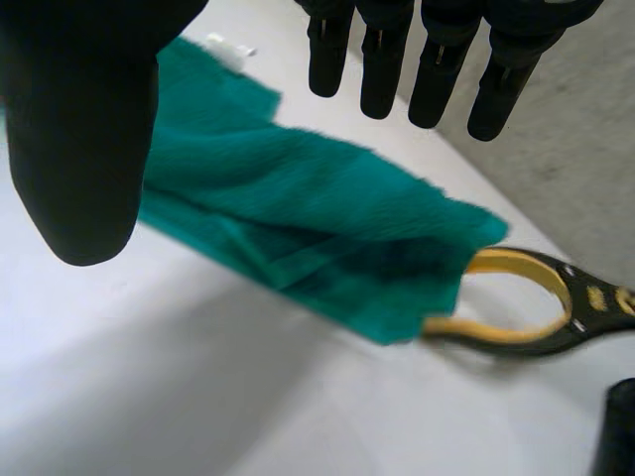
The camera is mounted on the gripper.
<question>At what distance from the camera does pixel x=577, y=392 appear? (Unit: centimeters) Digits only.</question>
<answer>35.0</answer>
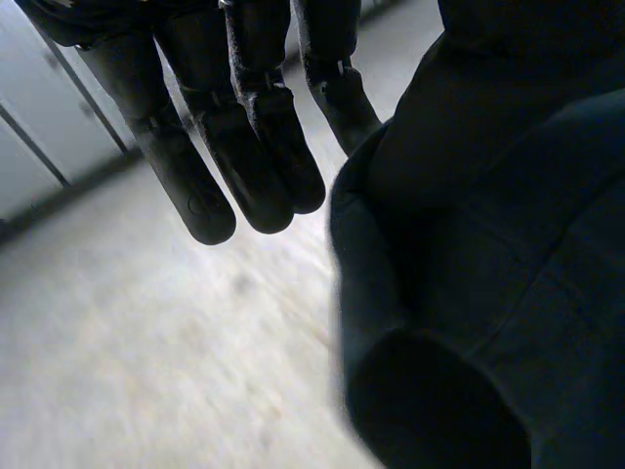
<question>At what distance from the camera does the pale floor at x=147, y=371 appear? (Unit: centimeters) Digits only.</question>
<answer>69.4</answer>
